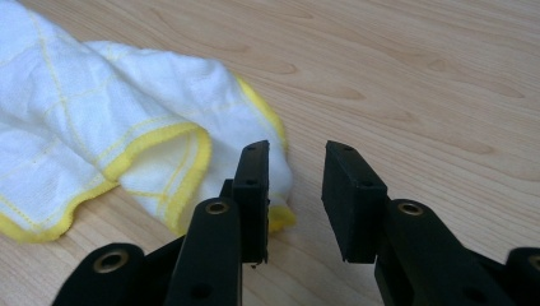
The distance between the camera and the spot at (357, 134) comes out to 6.8 inches.
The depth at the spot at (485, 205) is 5.9 inches.
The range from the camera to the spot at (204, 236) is 2.4 inches.
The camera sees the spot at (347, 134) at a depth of 6.8 inches.
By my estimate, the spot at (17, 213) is 5.6 inches from the camera.
